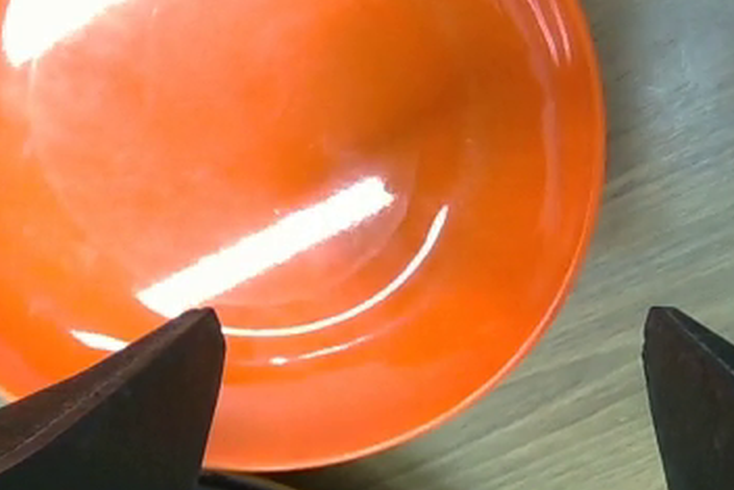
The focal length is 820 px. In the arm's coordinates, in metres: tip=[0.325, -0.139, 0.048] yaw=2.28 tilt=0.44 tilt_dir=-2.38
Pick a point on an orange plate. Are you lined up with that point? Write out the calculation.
Orange plate: pixel (176, 19)
Going straight down, the gripper lands at: (436, 257)
Error right in the image ≈ -0.049 m
Error up in the image ≈ 0.050 m
Image right, in the arm's axes = (cos(yaw), sin(yaw)) = (cos(2.28), sin(2.28)) = (-0.651, 0.759)
Image up, in the arm's axes = (-sin(yaw), cos(yaw)) = (-0.759, -0.651)
Move = error right × image right + error up × image up = -0.049 × (-0.651, 0.759) + 0.050 × (-0.759, -0.651) = (-0.006, -0.070) m
New position = tip + move = (0.325, -0.139) + (-0.006, -0.070) = (0.319, -0.209) m
Length of the move = √((-0.006)² + (-0.070)²) = 0.070 m
Lined up (within 0.02 m)? 0.070 ≥ 0.02, so no
